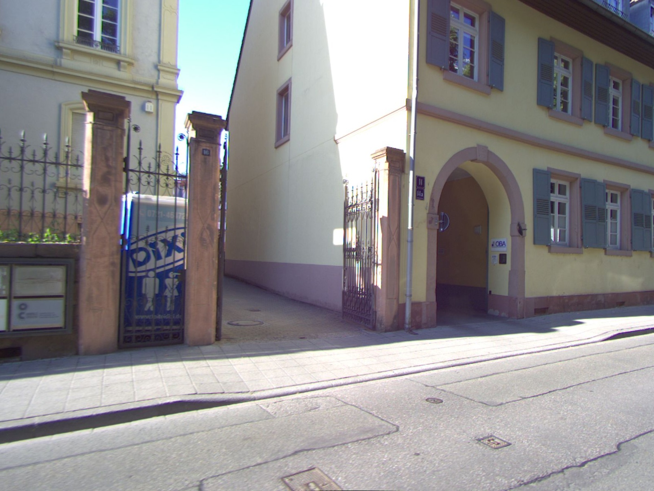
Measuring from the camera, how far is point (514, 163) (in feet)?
32.2

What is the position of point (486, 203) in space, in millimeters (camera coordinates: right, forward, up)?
(4292, 10527, 1068)

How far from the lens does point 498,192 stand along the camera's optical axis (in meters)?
10.1

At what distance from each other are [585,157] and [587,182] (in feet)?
2.41

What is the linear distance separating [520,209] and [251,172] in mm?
11157

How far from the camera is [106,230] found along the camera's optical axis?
5.82 meters

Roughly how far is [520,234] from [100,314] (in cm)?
911

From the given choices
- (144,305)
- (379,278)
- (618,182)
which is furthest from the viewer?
(618,182)

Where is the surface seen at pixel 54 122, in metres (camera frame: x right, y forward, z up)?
(-6.89, 10.80, 3.00)

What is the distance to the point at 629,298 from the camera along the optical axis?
12.2 metres

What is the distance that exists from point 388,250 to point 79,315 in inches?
203

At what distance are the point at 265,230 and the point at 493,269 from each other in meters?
8.50

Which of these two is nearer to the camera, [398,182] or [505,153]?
[398,182]

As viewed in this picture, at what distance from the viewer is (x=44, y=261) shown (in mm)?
5491

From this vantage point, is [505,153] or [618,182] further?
[618,182]

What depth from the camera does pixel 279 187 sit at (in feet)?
46.9

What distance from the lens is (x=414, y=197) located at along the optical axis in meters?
8.29

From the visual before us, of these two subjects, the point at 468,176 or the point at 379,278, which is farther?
the point at 468,176

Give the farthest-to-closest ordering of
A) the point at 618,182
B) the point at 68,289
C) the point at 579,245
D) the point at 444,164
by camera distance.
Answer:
the point at 618,182 > the point at 579,245 > the point at 444,164 > the point at 68,289

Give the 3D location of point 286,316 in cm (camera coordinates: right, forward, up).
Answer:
(-90, 911, -153)

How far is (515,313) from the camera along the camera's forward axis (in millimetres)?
9771

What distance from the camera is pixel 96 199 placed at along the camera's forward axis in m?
5.75

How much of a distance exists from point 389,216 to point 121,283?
478cm
